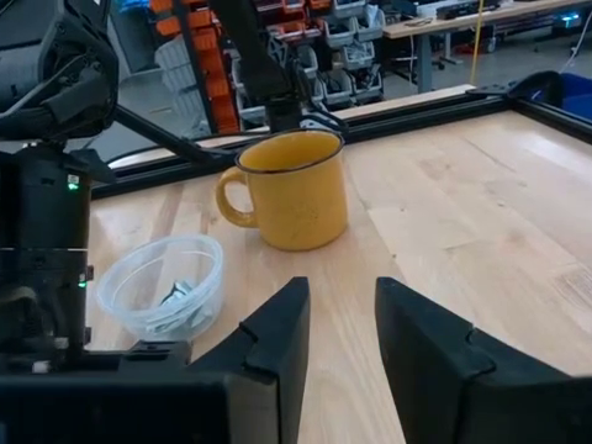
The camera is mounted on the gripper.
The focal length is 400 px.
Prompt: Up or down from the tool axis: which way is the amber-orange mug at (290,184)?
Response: The gripper should go down.

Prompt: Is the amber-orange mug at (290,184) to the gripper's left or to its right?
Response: Easy: left.

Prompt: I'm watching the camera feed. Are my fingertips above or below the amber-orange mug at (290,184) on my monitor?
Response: In the image, the fingertips are below the amber-orange mug at (290,184).

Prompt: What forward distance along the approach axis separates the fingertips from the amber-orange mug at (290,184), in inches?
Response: Something like 10.2in.

